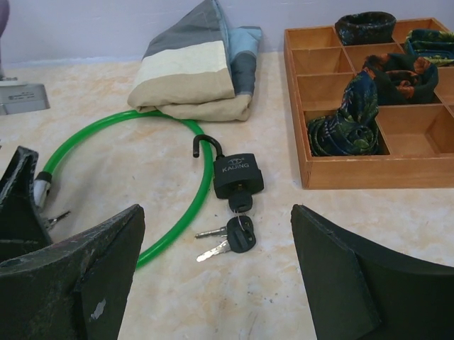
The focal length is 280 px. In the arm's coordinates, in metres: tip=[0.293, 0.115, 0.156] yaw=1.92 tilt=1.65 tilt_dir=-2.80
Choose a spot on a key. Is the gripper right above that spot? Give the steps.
Key: at (241, 201)
Where the gripper would land: (243, 305)
Offset right in the image ≈ 0.005 m
Offset up in the image ≈ 0.100 m
Image right, in the arm's axes = (cos(yaw), sin(yaw)) = (cos(1.92), sin(1.92)) = (-0.342, 0.940)
Image up, in the arm's axes = (-sin(yaw), cos(yaw)) = (-0.940, -0.342)
Move = offset right * image right + offset up * image up = 0.005 * (-0.342, 0.940) + 0.100 * (-0.940, -0.342) = (-0.096, -0.030) m
Target = tip + move = (0.293, 0.115) + (-0.096, -0.030) = (0.197, 0.085) m
Distance to move = sqrt((-0.096)^2 + (-0.030)^2) = 0.101 m
Lined up (within 0.02 m)? 0.101 >= 0.02, so no
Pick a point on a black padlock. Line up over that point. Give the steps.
Black padlock: at (237, 175)
Where the gripper would land: (243, 305)
Offset right in the image ≈ 0.003 m
Offset up in the image ≈ 0.131 m
Image right, in the arm's axes = (cos(yaw), sin(yaw)) = (cos(1.92), sin(1.92)) = (-0.342, 0.940)
Image up, in the arm's axes = (-sin(yaw), cos(yaw)) = (-0.940, -0.342)
Move = offset right * image right + offset up * image up = 0.003 * (-0.342, 0.940) + 0.131 * (-0.940, -0.342) = (-0.124, -0.042) m
Target = tip + move = (0.293, 0.115) + (-0.124, -0.042) = (0.169, 0.073) m
Distance to move = sqrt((-0.124)^2 + (-0.042)^2) = 0.131 m
Already lined up (within 0.02 m)? 0.131 >= 0.02, so no
